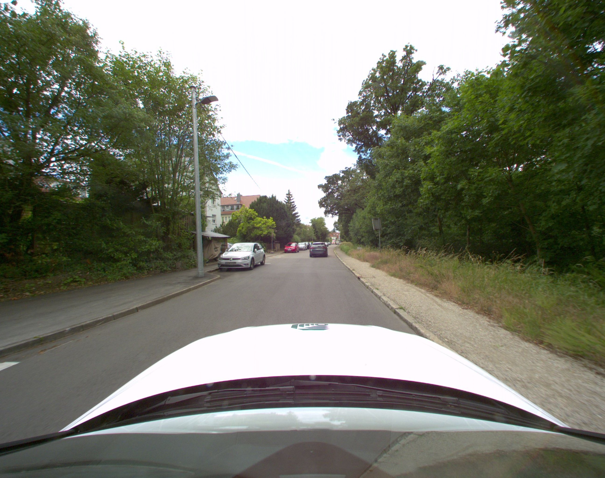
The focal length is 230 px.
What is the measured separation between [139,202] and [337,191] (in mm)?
30775

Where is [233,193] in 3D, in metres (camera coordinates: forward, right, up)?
(15.07, -4.86, 2.90)

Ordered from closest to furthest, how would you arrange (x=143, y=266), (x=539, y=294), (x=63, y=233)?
1. (x=539, y=294)
2. (x=63, y=233)
3. (x=143, y=266)

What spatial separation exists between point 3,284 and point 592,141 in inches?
507

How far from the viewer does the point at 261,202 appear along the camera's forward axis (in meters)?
39.0

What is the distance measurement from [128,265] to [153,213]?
2986 millimetres

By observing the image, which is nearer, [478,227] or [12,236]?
[12,236]

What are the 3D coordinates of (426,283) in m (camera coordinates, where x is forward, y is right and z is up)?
(6.65, 3.51, -1.34)

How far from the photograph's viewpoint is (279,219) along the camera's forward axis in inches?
1369

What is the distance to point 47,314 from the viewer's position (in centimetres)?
462

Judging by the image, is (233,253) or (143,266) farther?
(233,253)

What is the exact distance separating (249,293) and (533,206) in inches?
398

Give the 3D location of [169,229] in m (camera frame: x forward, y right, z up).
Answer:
(11.40, -6.93, 0.43)

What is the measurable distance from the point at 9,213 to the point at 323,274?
11209 millimetres

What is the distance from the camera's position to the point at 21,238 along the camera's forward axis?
21.2 feet

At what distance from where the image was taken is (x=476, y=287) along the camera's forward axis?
477 cm

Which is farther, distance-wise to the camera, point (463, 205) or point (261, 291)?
point (463, 205)

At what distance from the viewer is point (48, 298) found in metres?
5.77

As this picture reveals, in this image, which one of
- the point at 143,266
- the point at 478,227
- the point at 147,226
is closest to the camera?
the point at 143,266

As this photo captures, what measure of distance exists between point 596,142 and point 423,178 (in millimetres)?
6662

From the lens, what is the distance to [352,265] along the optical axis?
12.6m

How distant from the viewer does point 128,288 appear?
7.05 meters

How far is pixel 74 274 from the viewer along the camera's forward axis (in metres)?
7.28
